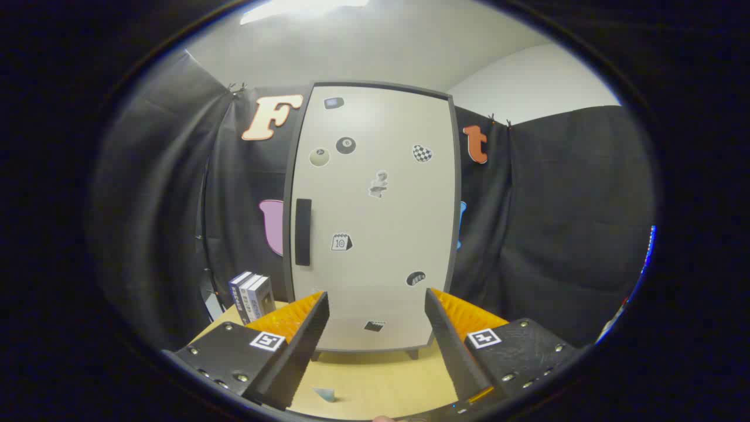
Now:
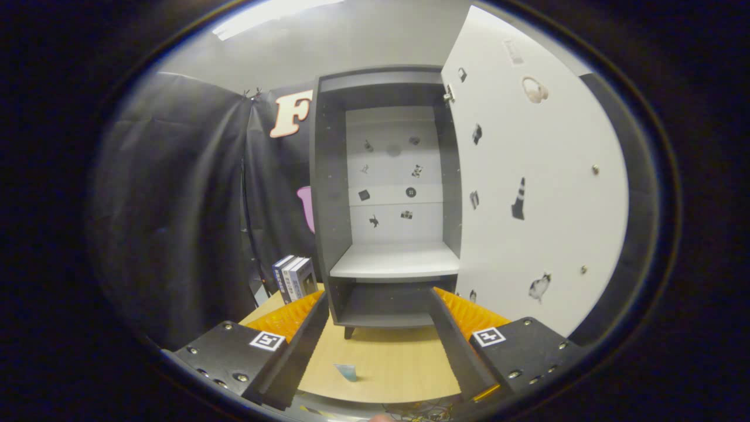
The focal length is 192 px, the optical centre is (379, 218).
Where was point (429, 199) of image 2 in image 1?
[400, 225]
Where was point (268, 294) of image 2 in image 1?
[222, 308]
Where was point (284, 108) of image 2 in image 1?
[263, 109]
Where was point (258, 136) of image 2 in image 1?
[229, 135]
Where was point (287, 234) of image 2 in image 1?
[245, 248]
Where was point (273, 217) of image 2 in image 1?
[231, 227]
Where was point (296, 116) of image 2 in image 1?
[273, 121]
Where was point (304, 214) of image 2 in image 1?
[265, 229]
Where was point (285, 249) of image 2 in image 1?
[240, 265]
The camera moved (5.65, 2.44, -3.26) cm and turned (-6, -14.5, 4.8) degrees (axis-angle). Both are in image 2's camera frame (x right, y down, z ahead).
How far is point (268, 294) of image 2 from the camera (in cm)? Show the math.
Match in image 1: (222, 308)
Lens distortion: too large to triangulate
Depth by eye ≈ 95.9 cm
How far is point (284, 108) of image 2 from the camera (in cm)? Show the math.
Match in image 1: (263, 109)
Lens distortion: too large to triangulate
Depth by eye ≈ 79.7 cm
